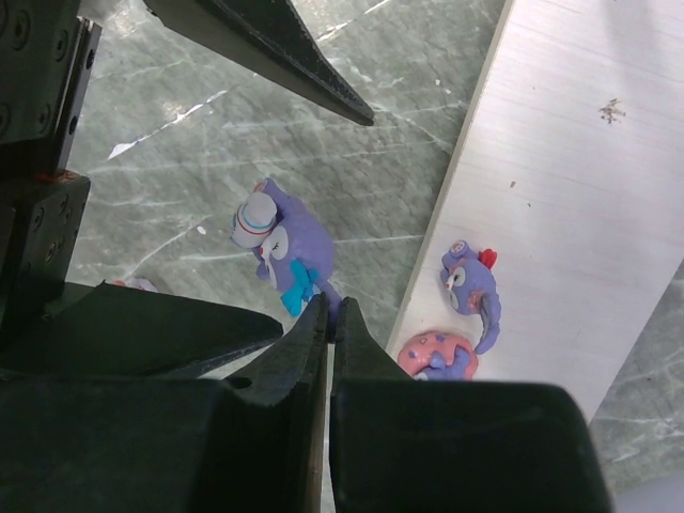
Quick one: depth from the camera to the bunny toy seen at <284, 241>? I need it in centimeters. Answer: 17.1 cm.
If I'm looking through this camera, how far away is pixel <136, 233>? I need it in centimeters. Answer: 35.4 cm.
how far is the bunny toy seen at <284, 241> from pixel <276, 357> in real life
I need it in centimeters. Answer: 8.7 cm.
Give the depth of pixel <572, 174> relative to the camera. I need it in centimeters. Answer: 29.3 cm.
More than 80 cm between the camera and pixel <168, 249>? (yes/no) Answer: No.
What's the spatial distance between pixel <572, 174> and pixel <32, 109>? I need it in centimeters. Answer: 30.3 cm.
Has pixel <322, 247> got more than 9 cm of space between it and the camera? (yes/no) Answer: Yes.
